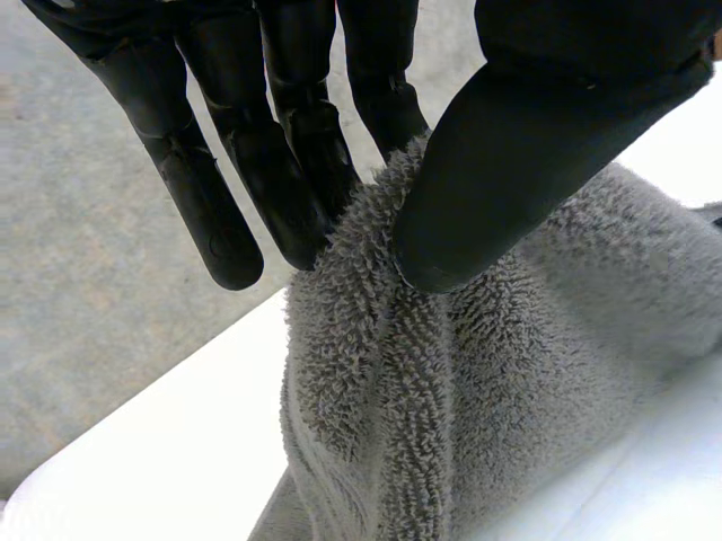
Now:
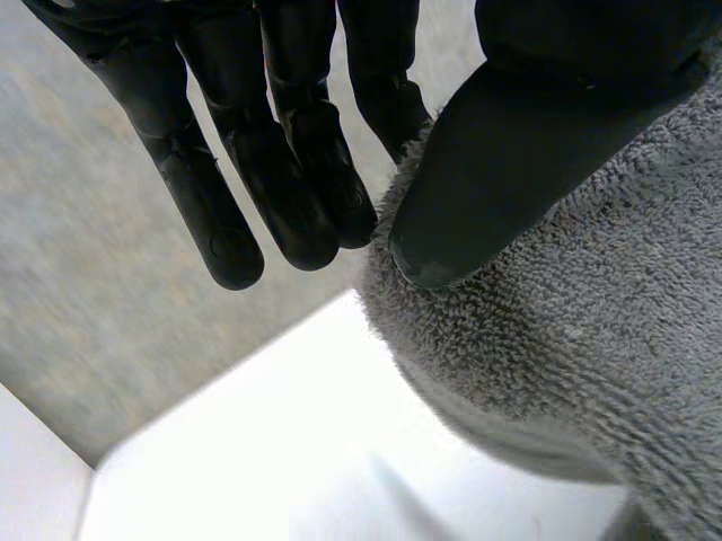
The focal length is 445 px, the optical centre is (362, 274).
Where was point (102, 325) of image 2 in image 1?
[5, 336]
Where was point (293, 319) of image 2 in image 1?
[233, 316]
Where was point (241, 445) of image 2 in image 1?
[176, 463]
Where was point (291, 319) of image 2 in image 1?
[231, 316]
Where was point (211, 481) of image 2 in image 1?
[141, 508]
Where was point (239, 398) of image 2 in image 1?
[174, 407]
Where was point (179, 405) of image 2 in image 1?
[108, 418]
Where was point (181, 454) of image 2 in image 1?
[107, 477]
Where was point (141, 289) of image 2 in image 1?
[52, 292]
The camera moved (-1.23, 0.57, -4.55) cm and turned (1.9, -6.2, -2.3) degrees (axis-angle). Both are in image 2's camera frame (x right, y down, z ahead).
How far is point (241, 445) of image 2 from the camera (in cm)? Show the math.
Match in image 1: (176, 463)
Lens distortion: small
Without the rotation = (176, 463) rotated by (-1.9, 6.2, 2.3) degrees = (221, 466)
Parallax in y = 466 - 445 = 21 px
Pixels from centre = 466 - 274 = 192 px
Depth = (focal length * move down - pixels from centre * move ahead) / parallax = (445 * 0.57 - 192 * (-4.55)) / 21 = (253.65 - (-873.6)) / 21 = 1127.25 / 21 = 53.7 cm
